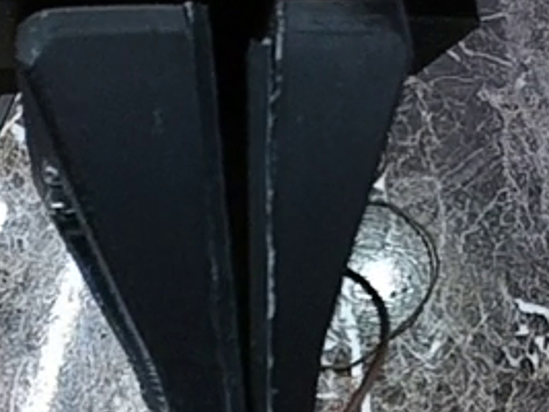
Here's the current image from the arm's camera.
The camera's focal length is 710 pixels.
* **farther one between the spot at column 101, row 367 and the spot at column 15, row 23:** the spot at column 101, row 367
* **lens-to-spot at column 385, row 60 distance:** 8.8 centimetres
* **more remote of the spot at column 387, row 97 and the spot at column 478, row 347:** the spot at column 478, row 347
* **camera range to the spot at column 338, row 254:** 9.1 centimetres
